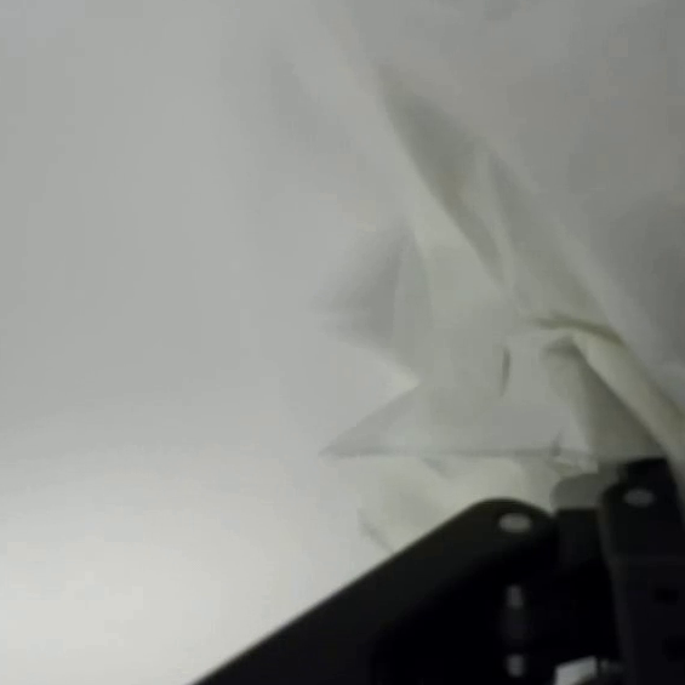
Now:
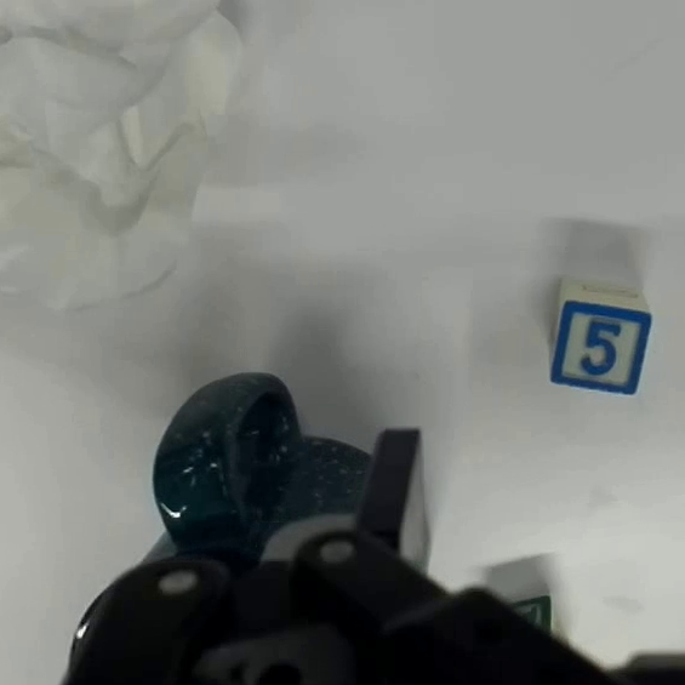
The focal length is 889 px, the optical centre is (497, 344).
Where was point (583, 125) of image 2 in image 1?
out of view
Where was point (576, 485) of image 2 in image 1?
out of view
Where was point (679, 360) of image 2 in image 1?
out of view
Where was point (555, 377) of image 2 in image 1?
out of view
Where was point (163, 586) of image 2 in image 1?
on the gripper
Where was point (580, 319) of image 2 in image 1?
out of view
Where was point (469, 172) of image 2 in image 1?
out of view
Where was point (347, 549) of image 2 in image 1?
on the gripper
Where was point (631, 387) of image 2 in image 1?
out of view
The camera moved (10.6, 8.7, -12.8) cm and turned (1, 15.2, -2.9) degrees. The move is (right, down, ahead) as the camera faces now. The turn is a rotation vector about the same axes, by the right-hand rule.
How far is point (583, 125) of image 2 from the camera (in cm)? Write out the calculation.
In image 1: out of view, so can't triangulate
Depth by eye ≈ 30.1 cm
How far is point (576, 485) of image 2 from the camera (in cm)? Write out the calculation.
In image 1: out of view, so can't triangulate
Depth by eye ≈ 34.7 cm
